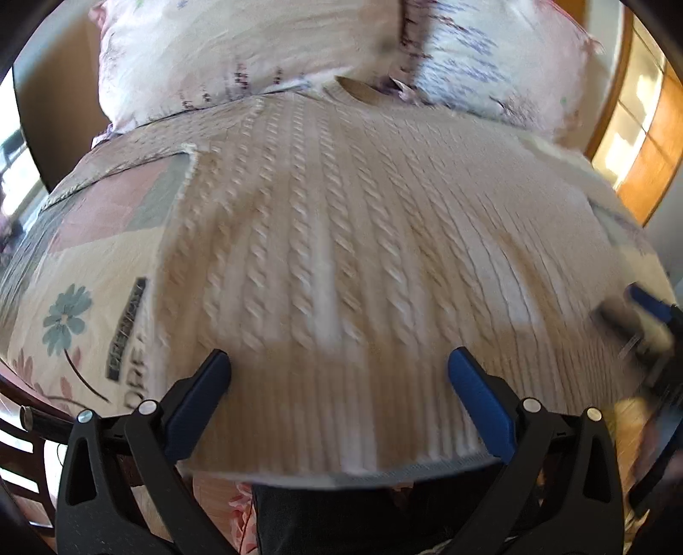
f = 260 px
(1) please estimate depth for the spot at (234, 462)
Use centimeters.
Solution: 8.9 centimeters
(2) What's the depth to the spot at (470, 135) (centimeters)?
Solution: 29.9 centimeters
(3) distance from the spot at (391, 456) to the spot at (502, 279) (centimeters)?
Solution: 12.9 centimeters
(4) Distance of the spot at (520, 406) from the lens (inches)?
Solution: 2.5 inches
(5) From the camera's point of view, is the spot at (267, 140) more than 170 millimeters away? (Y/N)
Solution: Y
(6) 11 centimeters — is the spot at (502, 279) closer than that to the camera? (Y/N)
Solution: N
